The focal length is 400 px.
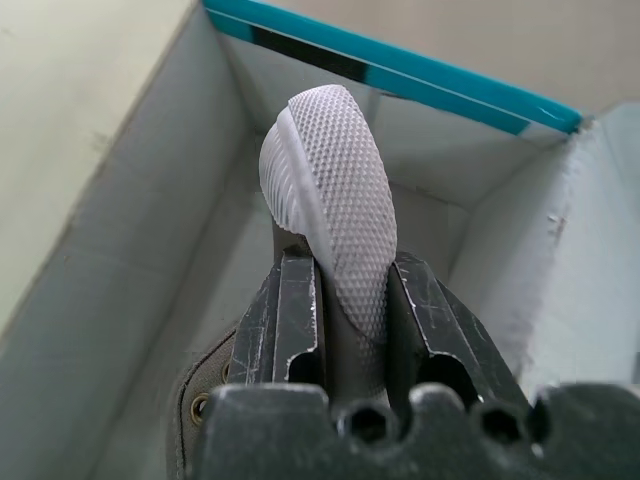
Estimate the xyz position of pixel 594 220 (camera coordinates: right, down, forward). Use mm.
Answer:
(115, -8, 163)

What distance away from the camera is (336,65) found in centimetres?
20.0

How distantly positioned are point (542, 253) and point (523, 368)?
50 mm

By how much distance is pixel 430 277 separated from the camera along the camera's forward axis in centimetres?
7.4

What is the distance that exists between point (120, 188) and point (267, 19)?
0.107 metres

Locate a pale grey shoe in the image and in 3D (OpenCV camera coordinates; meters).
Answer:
(335, 191), at (0.004, -0.009, 0.078)

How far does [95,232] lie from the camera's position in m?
0.174

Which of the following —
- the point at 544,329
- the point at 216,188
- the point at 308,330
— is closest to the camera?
the point at 308,330

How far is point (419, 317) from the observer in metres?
0.065

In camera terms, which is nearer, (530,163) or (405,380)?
(405,380)

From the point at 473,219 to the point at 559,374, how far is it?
15.5cm

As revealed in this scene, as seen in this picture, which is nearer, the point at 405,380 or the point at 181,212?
the point at 405,380

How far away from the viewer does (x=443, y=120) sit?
0.208 meters

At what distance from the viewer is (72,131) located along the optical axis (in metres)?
0.180

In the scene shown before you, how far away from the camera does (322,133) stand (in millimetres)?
83

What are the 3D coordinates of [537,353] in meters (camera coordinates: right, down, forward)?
(0.081, 0.042, 0.144)

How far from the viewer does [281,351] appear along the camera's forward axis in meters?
0.059

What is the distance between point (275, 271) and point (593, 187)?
157 mm
